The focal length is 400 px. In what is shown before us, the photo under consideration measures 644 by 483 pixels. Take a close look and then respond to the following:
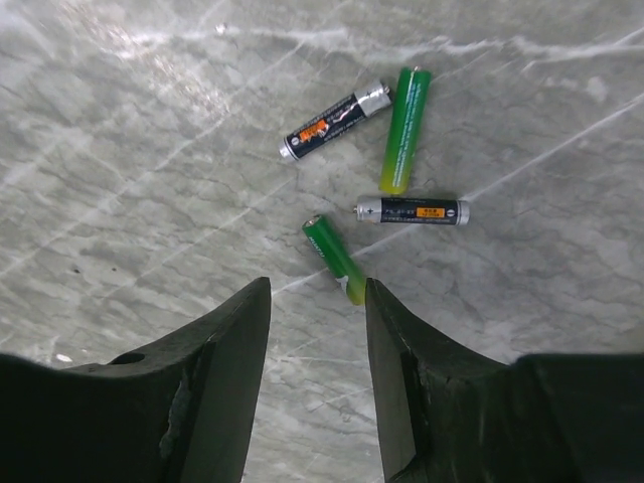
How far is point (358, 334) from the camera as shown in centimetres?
19.2

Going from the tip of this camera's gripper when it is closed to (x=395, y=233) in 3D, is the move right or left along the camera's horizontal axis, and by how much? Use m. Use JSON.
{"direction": "right", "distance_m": 0.033}

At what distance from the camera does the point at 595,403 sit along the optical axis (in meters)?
0.031

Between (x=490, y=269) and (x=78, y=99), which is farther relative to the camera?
(x=490, y=269)

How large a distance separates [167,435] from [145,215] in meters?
0.128

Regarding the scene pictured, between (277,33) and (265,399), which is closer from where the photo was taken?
(277,33)

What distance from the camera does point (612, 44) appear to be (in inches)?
4.95

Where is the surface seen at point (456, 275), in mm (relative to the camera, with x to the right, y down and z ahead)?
(55, 16, 172)

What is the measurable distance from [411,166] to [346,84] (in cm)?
3.7

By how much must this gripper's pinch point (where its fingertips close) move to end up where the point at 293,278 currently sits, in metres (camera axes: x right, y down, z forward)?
(-0.011, -0.001, 0.030)

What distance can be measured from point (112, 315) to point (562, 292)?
0.703 ft

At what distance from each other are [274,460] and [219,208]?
0.174 m

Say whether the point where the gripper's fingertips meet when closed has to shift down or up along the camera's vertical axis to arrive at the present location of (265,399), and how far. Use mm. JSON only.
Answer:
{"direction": "down", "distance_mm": 71}

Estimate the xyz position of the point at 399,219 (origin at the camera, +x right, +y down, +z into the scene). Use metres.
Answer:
(0.027, -0.007, 0.151)

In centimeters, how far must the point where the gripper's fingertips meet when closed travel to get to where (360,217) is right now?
3.2

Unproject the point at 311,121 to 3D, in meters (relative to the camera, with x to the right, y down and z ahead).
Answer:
(-0.006, -0.041, 0.139)

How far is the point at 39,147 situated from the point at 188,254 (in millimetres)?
72

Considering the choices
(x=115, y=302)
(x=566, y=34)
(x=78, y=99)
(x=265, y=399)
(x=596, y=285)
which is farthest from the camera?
(x=265, y=399)

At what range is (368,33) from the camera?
0.129 metres

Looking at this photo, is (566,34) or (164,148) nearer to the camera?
(566,34)

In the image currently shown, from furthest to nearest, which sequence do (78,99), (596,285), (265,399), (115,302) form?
1. (265,399)
2. (115,302)
3. (596,285)
4. (78,99)

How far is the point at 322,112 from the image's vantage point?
0.143 meters

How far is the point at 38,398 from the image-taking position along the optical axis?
0.038 m

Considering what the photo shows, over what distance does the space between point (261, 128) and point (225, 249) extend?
0.057 meters

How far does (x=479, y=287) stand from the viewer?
0.174m

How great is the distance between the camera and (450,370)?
6.6 cm

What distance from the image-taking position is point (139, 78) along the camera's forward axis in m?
0.142
